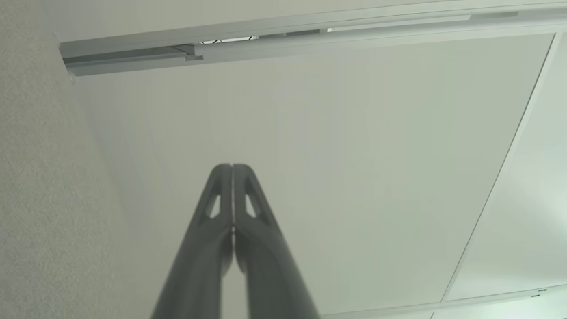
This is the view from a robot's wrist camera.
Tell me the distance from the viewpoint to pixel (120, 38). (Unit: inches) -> 22.9
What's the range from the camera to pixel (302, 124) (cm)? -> 78.9
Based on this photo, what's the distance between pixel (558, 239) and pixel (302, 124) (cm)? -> 105.4
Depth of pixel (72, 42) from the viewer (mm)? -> 562
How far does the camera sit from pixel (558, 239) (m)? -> 1.241
